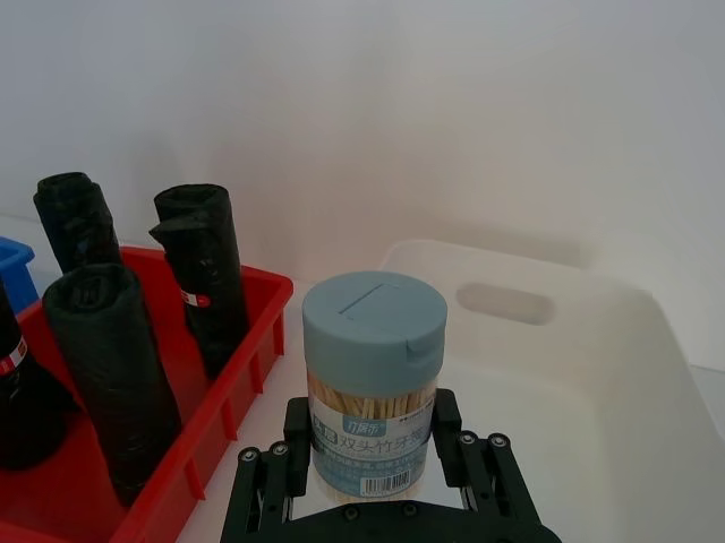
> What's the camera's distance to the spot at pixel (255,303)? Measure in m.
0.387
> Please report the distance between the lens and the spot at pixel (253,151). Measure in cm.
43.3
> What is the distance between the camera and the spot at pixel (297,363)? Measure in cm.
39.6
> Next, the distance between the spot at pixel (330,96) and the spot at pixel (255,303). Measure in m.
0.190
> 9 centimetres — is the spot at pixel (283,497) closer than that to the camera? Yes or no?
No
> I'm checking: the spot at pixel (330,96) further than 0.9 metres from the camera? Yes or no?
No
